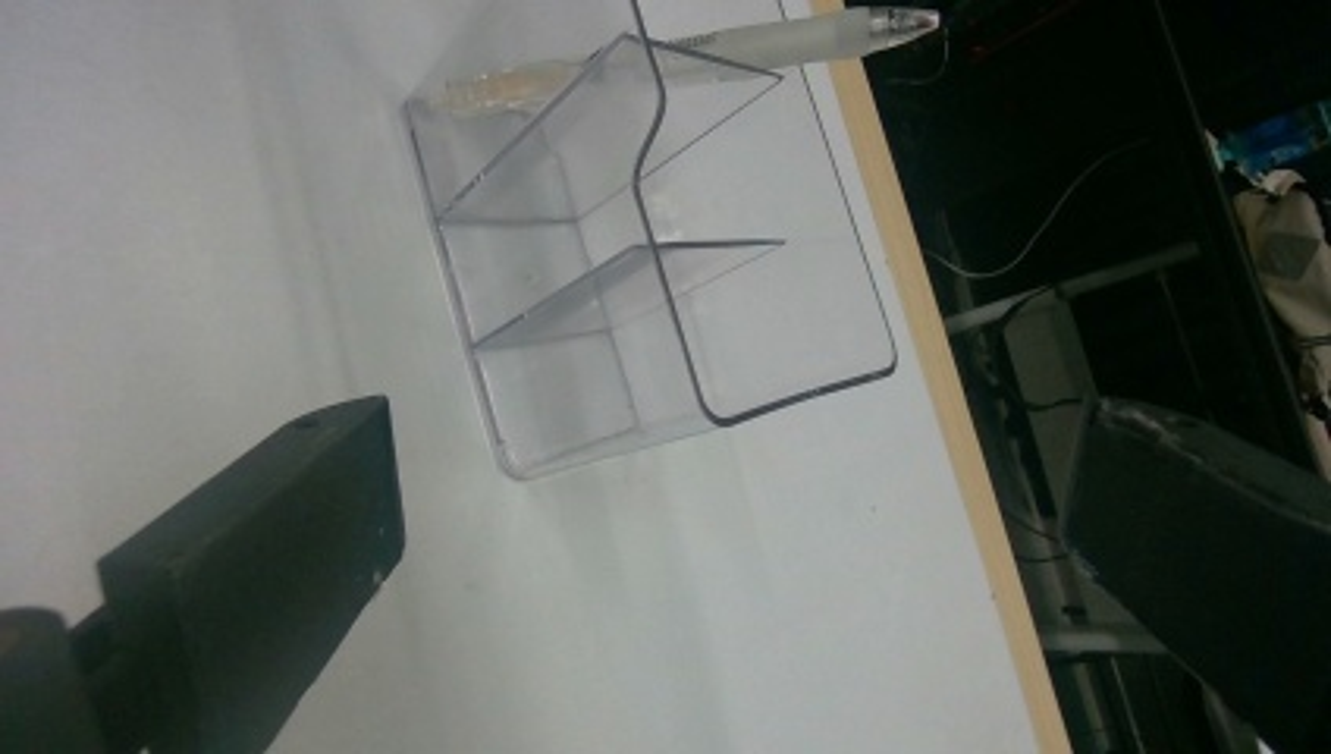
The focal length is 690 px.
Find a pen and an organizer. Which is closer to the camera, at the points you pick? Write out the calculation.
Pen: pixel (852, 32), depth ≈ 16.8 cm
Organizer: pixel (667, 306), depth ≈ 14.4 cm
Depths: 14.4 < 16.8
Answer: organizer
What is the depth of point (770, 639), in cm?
26.1
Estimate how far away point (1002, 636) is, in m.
0.38
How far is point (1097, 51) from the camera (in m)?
1.33
